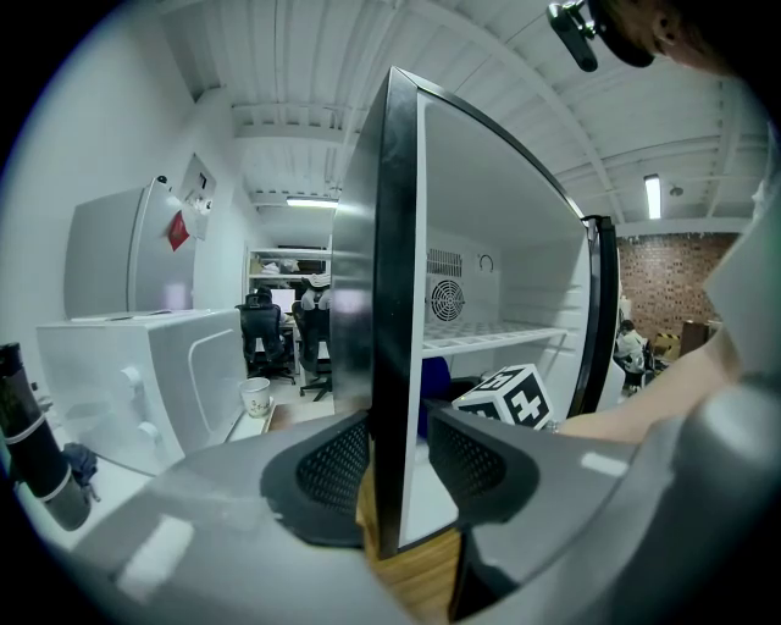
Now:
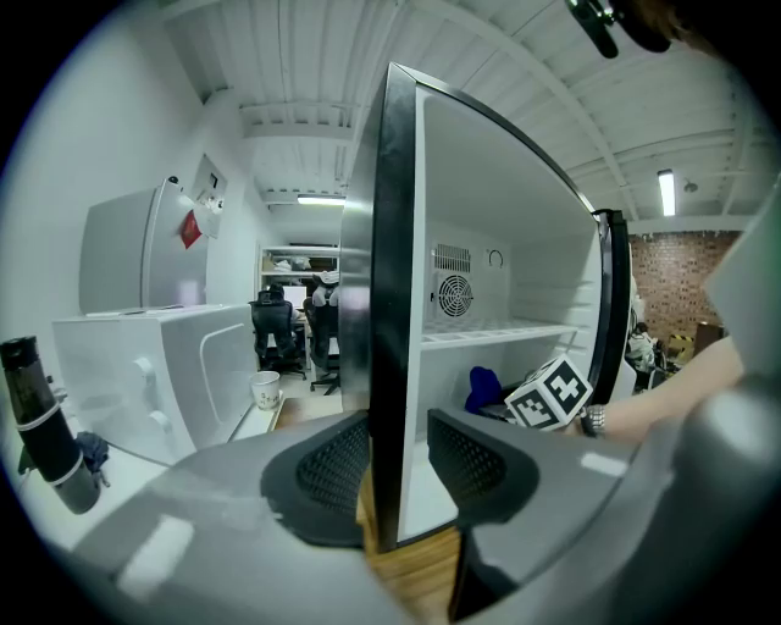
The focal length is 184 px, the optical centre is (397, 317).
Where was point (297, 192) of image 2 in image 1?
[286, 193]
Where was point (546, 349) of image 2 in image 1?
[536, 352]
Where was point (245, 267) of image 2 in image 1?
[233, 270]
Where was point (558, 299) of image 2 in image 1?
[548, 303]
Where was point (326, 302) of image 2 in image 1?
[315, 305]
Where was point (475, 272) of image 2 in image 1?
[466, 277]
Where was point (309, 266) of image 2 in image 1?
[297, 269]
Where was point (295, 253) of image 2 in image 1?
[284, 255]
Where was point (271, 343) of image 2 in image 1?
[259, 348]
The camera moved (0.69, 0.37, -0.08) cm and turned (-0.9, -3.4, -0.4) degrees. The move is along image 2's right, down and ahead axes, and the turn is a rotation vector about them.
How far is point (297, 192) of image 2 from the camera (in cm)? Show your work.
Same point in image 1: (286, 193)
Lens distortion: too large to triangulate
Estimated depth ~ 270.3 cm
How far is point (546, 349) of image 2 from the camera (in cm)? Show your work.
Same point in image 1: (536, 352)
Lens distortion: too large to triangulate
Estimated depth ~ 32.3 cm
